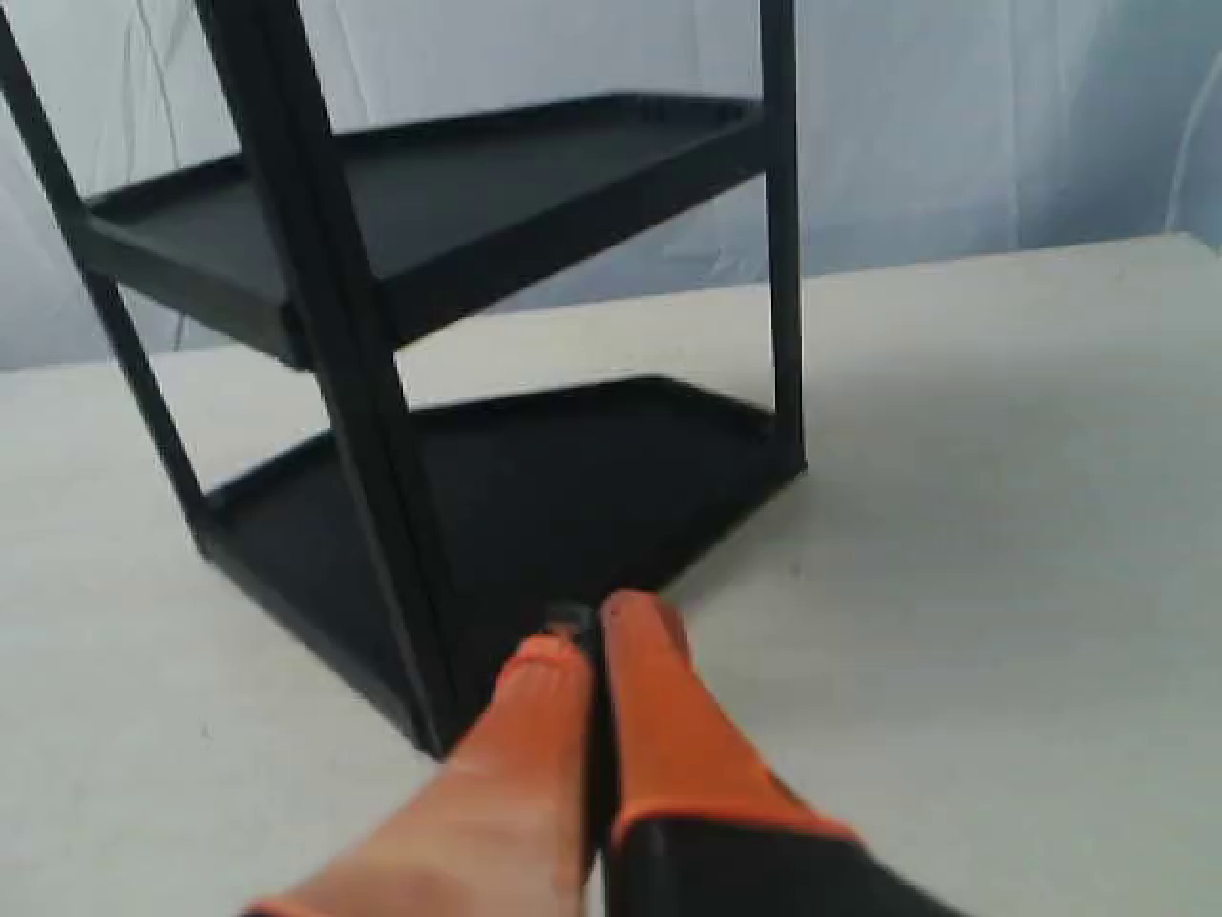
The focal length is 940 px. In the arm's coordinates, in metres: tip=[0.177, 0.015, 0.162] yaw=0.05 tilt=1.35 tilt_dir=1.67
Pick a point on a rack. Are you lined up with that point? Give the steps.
Rack: pixel (478, 478)
Spot straight below the gripper: below the picture
Gap right in the picture ≈ -0.099 m
Gap up in the picture ≈ 0.312 m
Picture right, in the arm's axes = (cos(yaw), sin(yaw)) = (cos(0.05), sin(0.05)) = (0.999, 0.050)
Picture up, in the arm's axes = (-sin(yaw), cos(yaw)) = (-0.050, 0.999)
Move = gap right · picture right + gap up · picture up = -0.099 · (0.999, 0.050) + 0.312 · (-0.050, 0.999) = (-0.115, 0.307) m
Target = tip + move = (0.177, 0.015) + (-0.115, 0.307) = (0.062, 0.322) m
Distance to move = √((-0.115)² + 0.307²) = 0.328 m
Lined up (within 0.02 m)? 0.328 ≥ 0.02, so no
